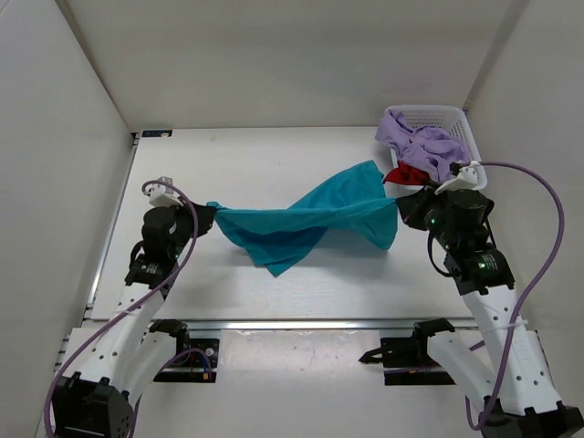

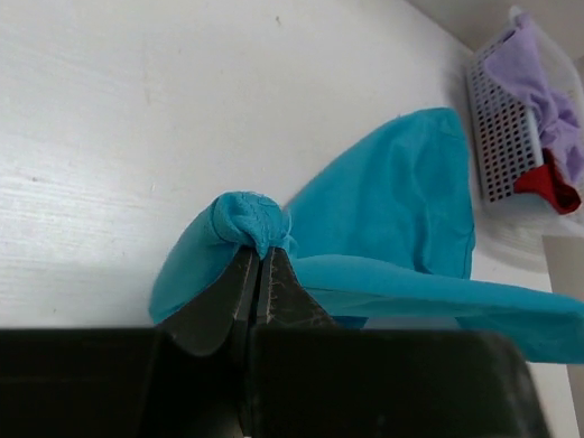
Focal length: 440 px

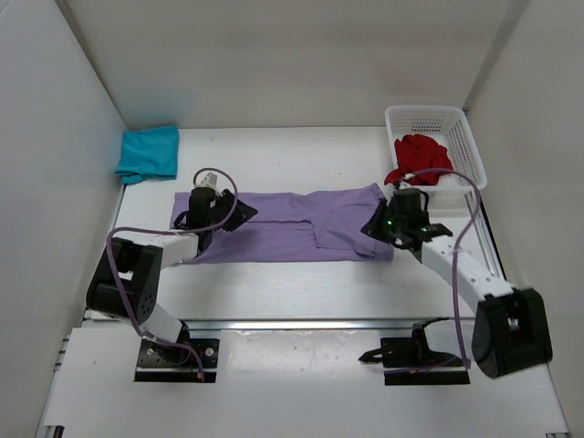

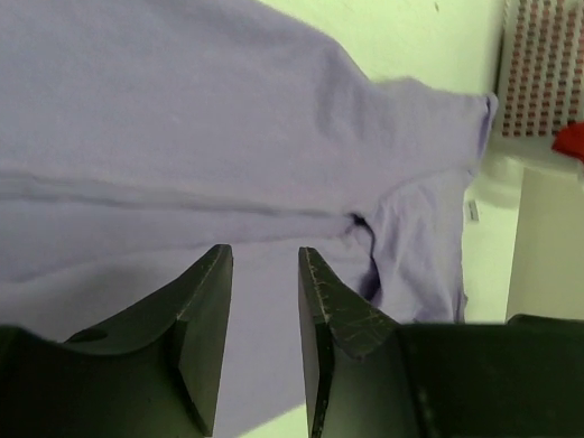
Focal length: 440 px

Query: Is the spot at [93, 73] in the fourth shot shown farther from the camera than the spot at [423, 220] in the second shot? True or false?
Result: False.
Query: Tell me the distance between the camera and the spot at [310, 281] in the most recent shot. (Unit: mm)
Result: 108 mm.
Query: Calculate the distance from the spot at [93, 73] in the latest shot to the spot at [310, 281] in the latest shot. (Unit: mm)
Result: 121 mm.
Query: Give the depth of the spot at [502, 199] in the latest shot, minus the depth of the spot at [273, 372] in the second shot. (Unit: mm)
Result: 583 mm.
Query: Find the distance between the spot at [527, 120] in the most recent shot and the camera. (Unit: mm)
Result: 489 mm.
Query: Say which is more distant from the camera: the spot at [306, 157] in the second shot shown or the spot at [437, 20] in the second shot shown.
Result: The spot at [437, 20] in the second shot shown.
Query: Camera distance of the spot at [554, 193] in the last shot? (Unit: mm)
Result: 702 mm.
